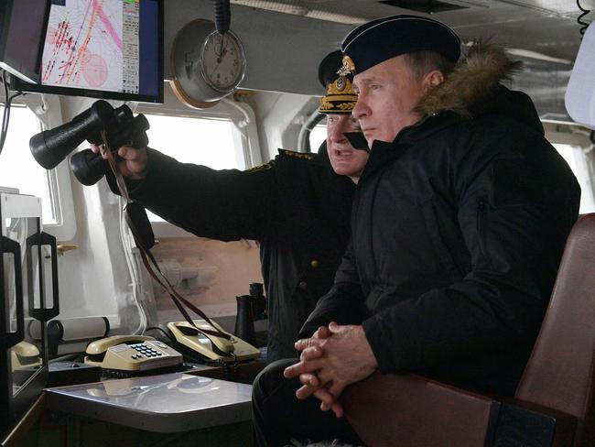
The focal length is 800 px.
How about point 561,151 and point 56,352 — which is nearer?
point 56,352

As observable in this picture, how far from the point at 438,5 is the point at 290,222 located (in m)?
1.16

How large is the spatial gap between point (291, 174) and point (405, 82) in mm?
840

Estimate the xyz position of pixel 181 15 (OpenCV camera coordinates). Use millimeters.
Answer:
(-369, -663, 2545)

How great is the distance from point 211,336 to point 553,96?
80.1 inches

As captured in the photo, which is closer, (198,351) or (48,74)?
(48,74)

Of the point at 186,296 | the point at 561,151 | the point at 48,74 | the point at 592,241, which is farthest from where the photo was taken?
the point at 561,151

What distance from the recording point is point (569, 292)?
122 cm

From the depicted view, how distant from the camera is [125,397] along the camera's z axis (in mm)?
2047

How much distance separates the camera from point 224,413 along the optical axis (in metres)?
1.95

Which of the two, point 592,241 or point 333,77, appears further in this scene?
point 333,77

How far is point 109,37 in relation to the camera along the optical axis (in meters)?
2.46

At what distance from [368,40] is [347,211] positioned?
80 cm

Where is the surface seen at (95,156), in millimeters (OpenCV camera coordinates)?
(-560, -187, 2215)

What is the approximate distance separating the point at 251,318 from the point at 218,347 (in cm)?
36

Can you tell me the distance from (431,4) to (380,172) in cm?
160

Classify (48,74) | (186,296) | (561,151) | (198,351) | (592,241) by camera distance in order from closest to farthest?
(592,241), (48,74), (198,351), (186,296), (561,151)

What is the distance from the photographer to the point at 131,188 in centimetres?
229

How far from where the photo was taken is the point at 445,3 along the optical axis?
302 cm

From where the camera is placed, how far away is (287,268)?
2.43 metres

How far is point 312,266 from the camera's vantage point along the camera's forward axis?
7.89 ft

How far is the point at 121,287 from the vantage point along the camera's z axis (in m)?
3.11

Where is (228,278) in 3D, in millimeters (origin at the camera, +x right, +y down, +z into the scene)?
(-306, 241, 3533)
